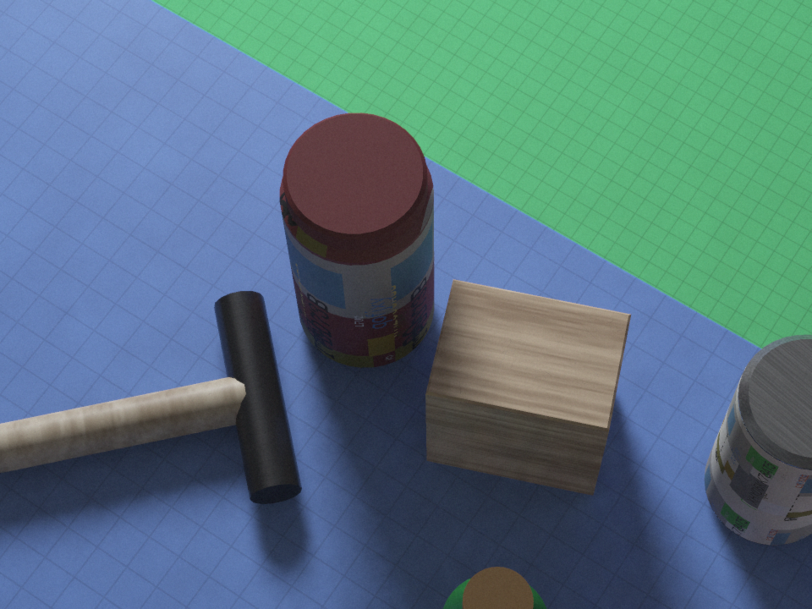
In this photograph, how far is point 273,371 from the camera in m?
0.92

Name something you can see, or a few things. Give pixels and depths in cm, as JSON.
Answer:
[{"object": "jar", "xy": [360, 238], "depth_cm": 80.9}]

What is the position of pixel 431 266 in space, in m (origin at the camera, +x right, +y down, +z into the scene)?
(0.013, -0.019, 0.889)

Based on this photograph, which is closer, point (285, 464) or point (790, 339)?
point (790, 339)

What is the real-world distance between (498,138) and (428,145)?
7.7 centimetres

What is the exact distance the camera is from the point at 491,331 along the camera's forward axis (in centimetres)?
84.9

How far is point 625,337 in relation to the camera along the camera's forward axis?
847mm

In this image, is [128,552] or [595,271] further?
[595,271]

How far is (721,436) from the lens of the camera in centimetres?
85.7

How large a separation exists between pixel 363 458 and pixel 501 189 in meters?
1.02

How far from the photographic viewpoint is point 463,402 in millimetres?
835

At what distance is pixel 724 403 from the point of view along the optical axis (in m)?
0.93

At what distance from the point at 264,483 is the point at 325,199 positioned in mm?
161

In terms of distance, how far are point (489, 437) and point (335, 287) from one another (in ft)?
0.35

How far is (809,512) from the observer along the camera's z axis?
850 millimetres

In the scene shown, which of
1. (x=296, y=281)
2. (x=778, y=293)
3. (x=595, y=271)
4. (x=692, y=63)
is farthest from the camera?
(x=692, y=63)

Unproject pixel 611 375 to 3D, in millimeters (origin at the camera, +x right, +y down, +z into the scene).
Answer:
(97, 33, 838)

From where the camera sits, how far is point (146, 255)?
97.5 centimetres
